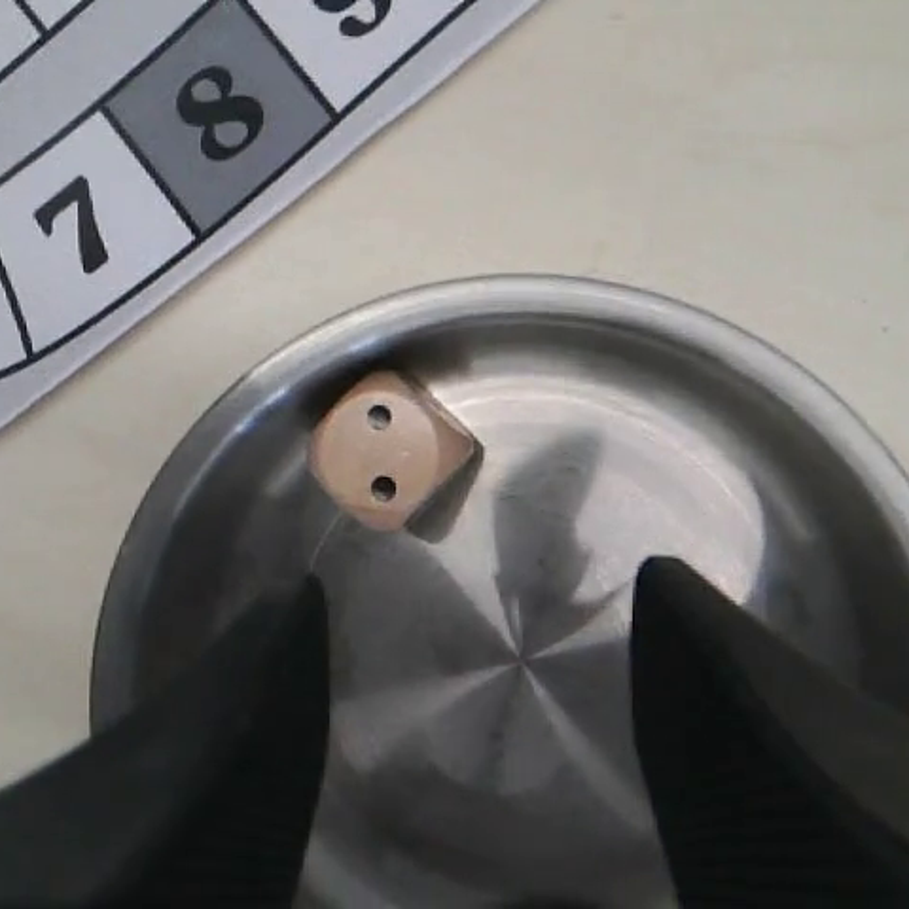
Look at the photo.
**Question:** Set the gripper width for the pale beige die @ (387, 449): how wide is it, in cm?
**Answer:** 3.1 cm, roughly.

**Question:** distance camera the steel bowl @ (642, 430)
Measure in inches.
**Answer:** About 8.8 in.

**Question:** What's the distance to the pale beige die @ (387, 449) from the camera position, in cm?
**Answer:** 20.3 cm, roughly.

